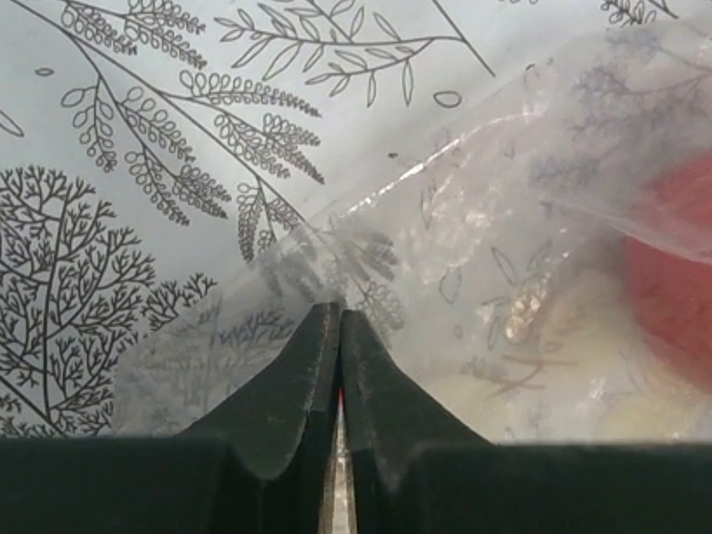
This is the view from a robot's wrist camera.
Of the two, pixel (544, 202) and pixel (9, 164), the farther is pixel (544, 202).
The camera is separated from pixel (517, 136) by 0.155 meters.
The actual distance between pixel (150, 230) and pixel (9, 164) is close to 0.029 meters.
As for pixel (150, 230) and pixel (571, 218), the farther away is pixel (571, 218).
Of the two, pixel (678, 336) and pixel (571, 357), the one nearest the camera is pixel (678, 336).
